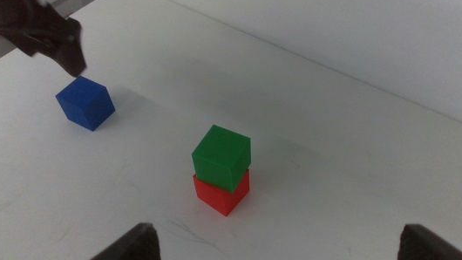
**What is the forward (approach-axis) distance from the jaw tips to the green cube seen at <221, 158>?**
Approximately 30.0 centimeters.

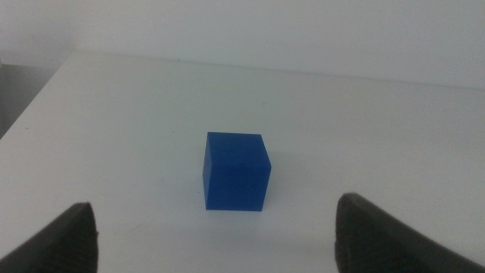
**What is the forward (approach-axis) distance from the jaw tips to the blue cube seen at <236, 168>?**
Approximately 18.1 centimeters.

